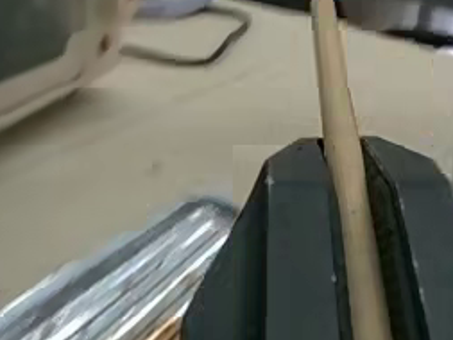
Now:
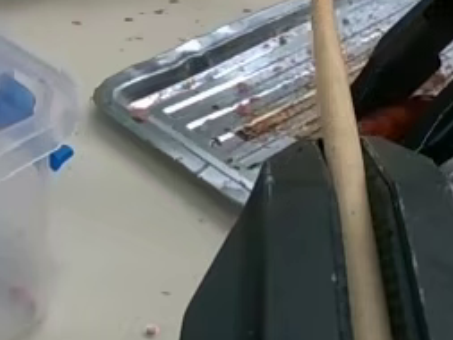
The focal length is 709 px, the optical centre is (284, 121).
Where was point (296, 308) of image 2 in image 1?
on the gripper
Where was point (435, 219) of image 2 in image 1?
on the gripper
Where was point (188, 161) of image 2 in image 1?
out of view
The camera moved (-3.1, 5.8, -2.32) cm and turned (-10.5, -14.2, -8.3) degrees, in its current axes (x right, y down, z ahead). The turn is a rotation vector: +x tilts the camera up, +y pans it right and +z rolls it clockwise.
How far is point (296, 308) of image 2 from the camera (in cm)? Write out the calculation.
Match in image 1: it moves with the camera, so can't triangulate
Estimated depth: about 6.3 cm
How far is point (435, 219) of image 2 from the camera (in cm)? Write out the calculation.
Match in image 1: it moves with the camera, so can't triangulate
Estimated depth: about 7.3 cm
